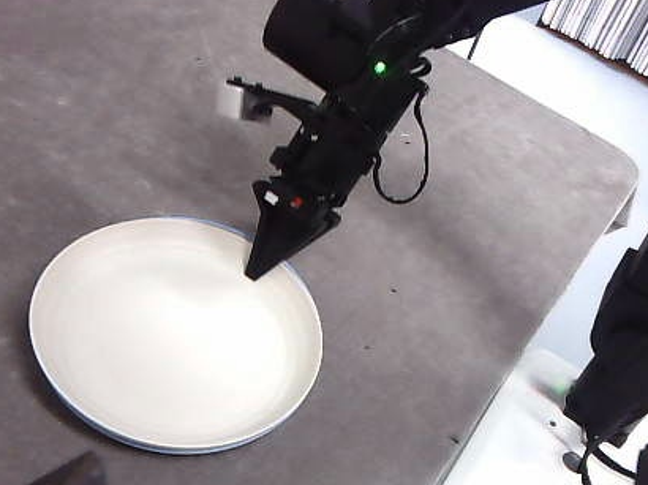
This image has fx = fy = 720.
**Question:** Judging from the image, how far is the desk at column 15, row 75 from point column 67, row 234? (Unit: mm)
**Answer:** 234 millimetres

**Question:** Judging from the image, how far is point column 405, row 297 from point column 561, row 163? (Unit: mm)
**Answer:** 386 millimetres

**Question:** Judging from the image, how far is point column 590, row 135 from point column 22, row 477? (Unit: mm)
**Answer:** 845 millimetres

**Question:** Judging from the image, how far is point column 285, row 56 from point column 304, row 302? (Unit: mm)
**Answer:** 192 millimetres

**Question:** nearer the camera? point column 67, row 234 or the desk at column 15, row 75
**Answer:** point column 67, row 234

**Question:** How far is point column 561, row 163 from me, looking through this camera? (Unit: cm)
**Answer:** 92.3 centimetres

